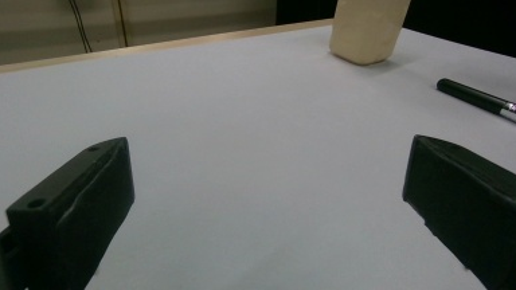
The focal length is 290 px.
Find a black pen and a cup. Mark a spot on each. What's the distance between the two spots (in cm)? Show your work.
Black pen: pixel (491, 104), depth ≈ 34.1 cm
Cup: pixel (374, 0), depth ≈ 39.4 cm
Gap across the image ≈ 18.4 cm
Depth gap = 39.4 - 34.1 = 5.3 cm
Straight-line distance = √(gap across the image² + depth gap²) = √(18.4² + 5.3²) = 19.1 cm
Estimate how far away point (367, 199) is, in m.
0.222
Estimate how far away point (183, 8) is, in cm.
156.0
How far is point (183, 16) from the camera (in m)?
1.583
